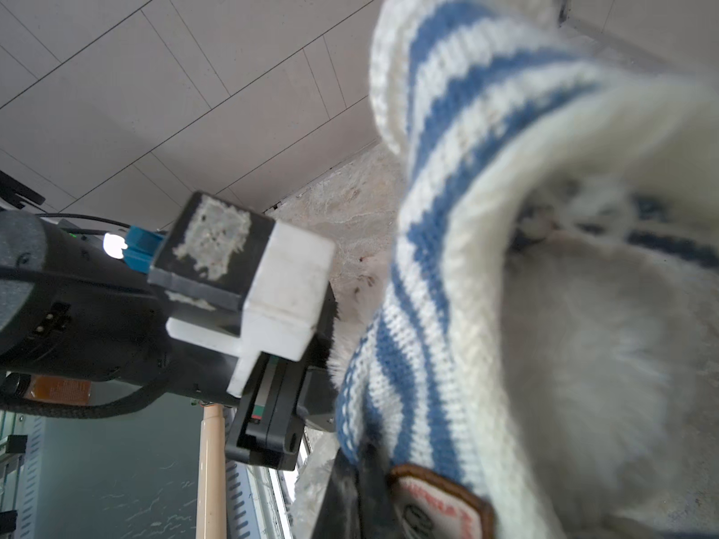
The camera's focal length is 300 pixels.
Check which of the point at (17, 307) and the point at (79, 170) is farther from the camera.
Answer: The point at (79, 170).
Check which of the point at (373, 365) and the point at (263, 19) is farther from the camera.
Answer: The point at (263, 19).
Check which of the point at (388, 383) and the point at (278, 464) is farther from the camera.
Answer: The point at (278, 464).
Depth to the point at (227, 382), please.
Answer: 15.4cm.
